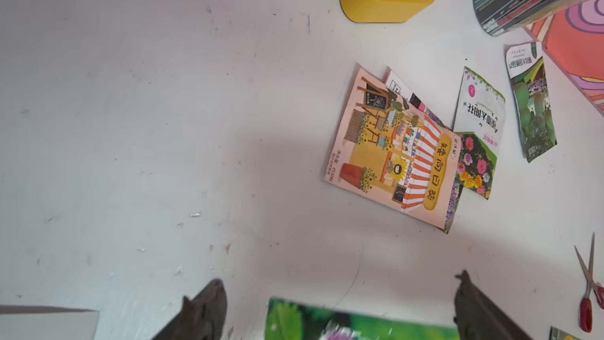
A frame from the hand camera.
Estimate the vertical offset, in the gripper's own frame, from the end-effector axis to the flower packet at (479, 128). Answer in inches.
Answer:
2.5 inches down
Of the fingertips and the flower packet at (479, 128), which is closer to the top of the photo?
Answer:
the flower packet at (479, 128)
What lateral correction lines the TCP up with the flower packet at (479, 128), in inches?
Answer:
7.9 inches right
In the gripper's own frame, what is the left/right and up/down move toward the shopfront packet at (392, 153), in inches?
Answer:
2.4 inches right, then 2.1 inches down
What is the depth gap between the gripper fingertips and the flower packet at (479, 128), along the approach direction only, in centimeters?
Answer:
28.2 centimeters
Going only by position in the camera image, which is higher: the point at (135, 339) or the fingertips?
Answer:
the fingertips
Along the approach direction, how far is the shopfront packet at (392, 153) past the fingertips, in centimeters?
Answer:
19.6 centimeters
